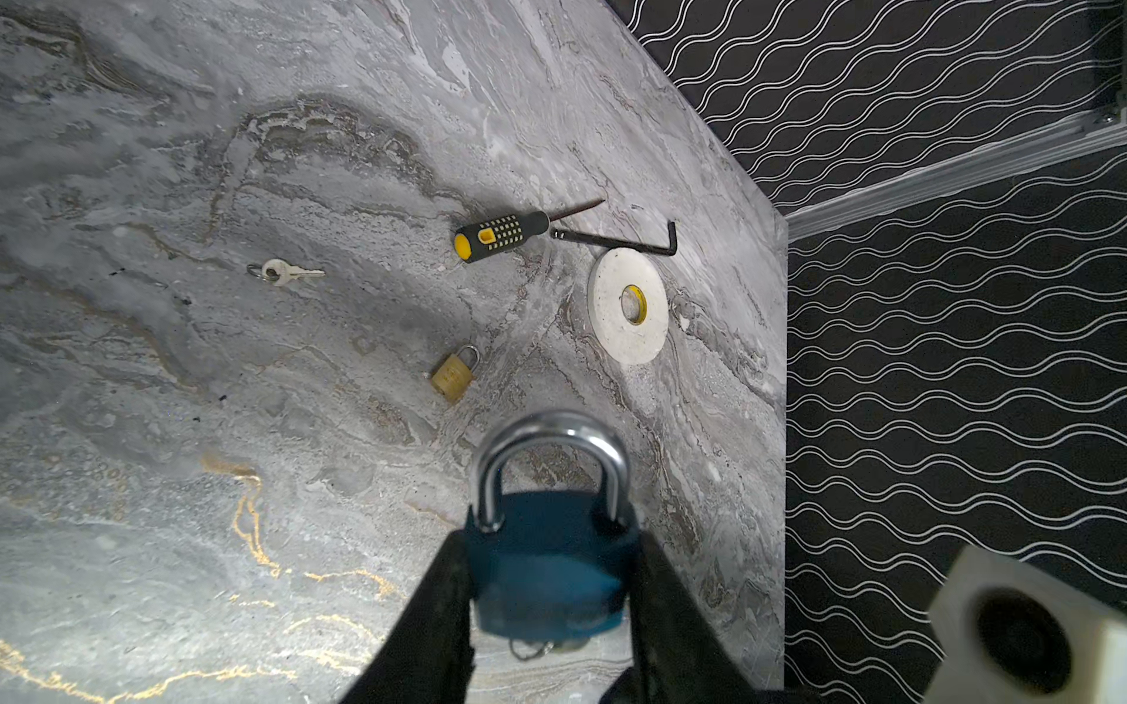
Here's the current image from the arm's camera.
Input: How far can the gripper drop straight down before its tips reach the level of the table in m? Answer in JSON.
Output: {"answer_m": 0.200}
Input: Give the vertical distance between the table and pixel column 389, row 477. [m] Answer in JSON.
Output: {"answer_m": 0.000}
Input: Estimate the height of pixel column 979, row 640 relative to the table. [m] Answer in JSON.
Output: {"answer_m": 0.258}
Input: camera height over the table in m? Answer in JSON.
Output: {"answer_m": 0.280}
